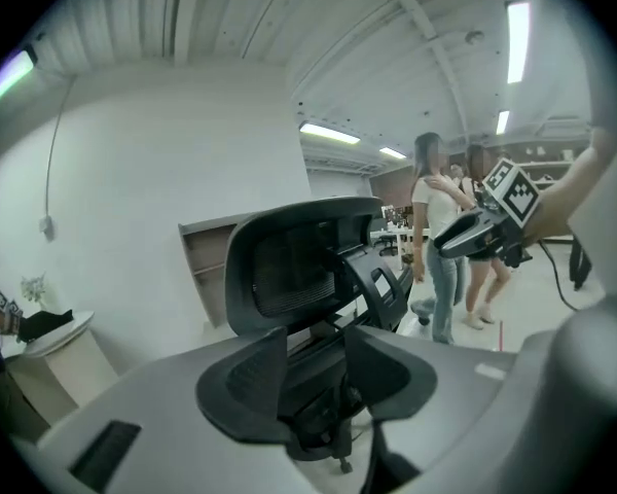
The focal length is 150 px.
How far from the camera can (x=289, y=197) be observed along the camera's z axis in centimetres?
121.1

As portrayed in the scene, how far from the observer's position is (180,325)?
763 millimetres

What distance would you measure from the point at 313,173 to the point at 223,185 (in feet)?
12.46

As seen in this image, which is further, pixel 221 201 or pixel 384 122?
pixel 384 122

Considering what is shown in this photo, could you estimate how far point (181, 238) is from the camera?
2.290 ft

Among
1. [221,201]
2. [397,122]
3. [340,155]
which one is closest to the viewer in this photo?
[221,201]

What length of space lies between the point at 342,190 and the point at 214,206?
4.60m

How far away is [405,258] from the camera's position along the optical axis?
2554 mm

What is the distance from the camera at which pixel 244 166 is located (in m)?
1.00

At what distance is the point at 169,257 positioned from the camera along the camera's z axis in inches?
29.59

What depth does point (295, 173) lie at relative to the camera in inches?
48.80

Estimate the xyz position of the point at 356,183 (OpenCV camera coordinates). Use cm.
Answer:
(168.6, -225.5, 518.1)

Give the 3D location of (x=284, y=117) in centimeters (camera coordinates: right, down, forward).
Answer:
(-21.9, -115.8, 116.3)

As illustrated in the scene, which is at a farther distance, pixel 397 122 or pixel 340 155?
pixel 340 155

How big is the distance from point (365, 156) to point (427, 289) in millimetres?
3938

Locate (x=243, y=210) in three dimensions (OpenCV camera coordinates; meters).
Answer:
(-0.448, -0.252, 1.012)

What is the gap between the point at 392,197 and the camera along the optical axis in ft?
15.45

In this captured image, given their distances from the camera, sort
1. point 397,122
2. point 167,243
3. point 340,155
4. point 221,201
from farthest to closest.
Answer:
point 340,155 → point 397,122 → point 221,201 → point 167,243

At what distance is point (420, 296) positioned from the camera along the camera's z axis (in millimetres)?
1731

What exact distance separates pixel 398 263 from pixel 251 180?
303.7cm

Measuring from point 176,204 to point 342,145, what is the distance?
11.988 feet

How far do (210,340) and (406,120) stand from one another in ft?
14.27
